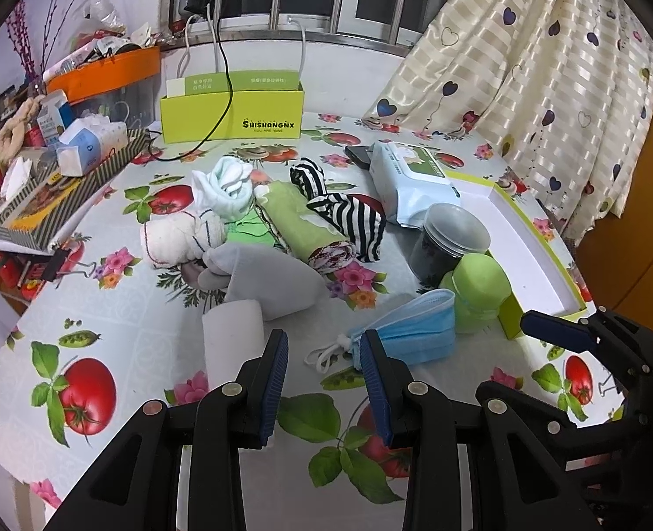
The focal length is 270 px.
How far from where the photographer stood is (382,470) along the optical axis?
0.445 feet

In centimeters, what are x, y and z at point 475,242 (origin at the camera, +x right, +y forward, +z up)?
(13.5, 21.8, 2.1)

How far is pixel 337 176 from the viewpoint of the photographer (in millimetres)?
375

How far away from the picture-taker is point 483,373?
7.55 inches

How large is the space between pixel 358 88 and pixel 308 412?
2.150 ft

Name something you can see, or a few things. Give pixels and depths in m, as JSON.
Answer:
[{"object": "grey cloth", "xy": [271, 278], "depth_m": 0.185}, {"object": "green rolled towel", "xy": [302, 221], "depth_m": 0.234}, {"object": "green bottle", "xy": [476, 291], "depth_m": 0.177}, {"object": "striped black-and-white cloth", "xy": [350, 212], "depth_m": 0.234}, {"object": "white roll", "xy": [234, 339], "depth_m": 0.169}, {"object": "blue face mask", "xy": [411, 330], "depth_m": 0.181}]

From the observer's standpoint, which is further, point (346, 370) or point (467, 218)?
point (467, 218)

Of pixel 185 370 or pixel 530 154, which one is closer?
pixel 185 370

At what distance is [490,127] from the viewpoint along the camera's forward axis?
56.8 centimetres

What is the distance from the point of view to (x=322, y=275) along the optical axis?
244mm

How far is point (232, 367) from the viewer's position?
6.27 inches

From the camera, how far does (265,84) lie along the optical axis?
1.235 ft

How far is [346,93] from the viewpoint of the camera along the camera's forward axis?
55.3 cm

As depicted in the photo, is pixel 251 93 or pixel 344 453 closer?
pixel 344 453

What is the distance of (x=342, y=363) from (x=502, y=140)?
2.531 feet

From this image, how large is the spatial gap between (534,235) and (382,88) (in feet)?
1.558

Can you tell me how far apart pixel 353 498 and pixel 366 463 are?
0.087 feet

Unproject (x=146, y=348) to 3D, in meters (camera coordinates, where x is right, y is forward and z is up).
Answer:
(-0.140, 0.168, -0.064)
